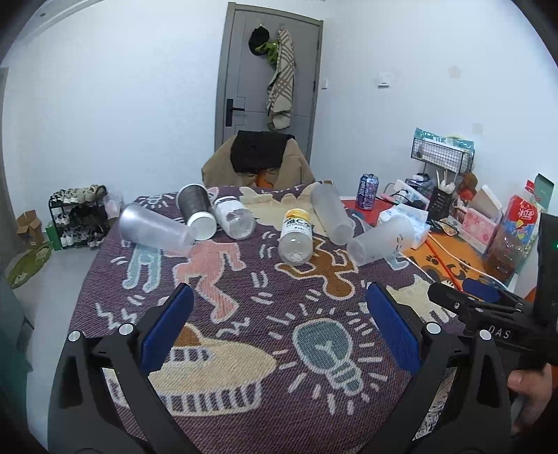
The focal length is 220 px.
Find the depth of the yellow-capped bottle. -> roughly 39 centimetres
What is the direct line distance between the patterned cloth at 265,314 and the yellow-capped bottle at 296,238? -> roughly 15 centimetres
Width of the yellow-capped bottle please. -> roughly 6 centimetres
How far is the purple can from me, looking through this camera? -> roughly 66 centimetres
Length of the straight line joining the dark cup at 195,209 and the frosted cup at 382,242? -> roughly 40 centimetres
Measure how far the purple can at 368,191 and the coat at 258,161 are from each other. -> roughly 62 centimetres
